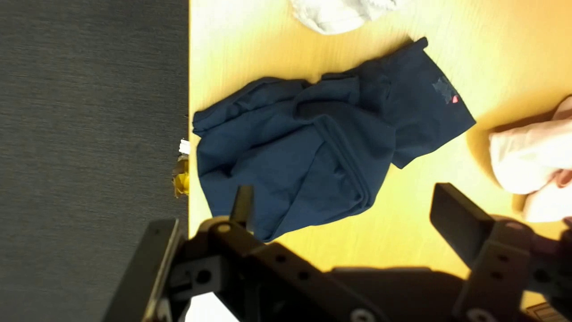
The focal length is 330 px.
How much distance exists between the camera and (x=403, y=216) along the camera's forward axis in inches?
19.96

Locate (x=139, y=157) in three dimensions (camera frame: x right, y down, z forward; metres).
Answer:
(-0.602, -0.018, 1.339)

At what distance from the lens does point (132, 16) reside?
113.6 cm

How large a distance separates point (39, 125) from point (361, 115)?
1409 mm

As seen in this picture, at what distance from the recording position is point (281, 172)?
0.462 metres

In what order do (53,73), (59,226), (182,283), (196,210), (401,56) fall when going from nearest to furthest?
(182,283) → (401,56) → (196,210) → (53,73) → (59,226)

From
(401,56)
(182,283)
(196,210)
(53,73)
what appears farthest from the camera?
(53,73)

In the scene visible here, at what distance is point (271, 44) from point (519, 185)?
0.389 m

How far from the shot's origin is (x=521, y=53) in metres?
0.415

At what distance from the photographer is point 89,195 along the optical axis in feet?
4.645

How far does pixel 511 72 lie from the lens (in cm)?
42.4

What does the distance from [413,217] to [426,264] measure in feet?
0.320

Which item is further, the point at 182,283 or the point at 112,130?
the point at 112,130

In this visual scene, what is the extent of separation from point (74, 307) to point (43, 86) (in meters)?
1.143

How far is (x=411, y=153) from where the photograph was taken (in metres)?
0.444

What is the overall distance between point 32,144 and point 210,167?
4.179 feet

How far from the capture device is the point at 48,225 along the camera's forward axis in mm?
1491

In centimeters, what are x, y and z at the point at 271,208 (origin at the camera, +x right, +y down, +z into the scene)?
(-2.4, 7.0, 49.2)

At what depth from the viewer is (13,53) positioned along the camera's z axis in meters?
1.201

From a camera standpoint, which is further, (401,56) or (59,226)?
(59,226)

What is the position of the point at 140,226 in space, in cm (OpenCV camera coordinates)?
(-65.4, 29.3, 146.9)

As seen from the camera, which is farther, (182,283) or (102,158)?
(102,158)

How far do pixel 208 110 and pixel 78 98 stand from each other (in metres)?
1.069
